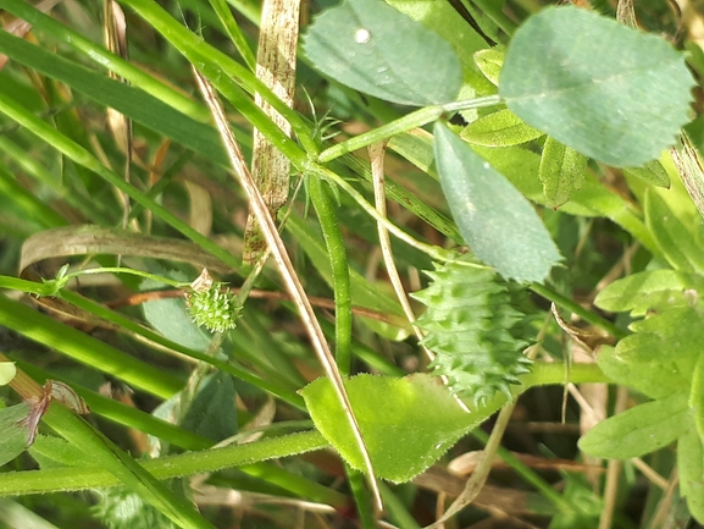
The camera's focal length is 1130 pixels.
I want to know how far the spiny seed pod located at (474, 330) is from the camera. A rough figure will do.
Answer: about 5 in
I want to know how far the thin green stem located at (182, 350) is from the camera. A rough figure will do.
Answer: about 5 in
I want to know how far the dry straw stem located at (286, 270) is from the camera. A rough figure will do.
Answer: about 5 in
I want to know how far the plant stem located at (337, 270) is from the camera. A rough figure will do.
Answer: about 5 in
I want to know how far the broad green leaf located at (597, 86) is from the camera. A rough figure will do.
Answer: about 4 in
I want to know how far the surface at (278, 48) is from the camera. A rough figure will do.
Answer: about 5 in
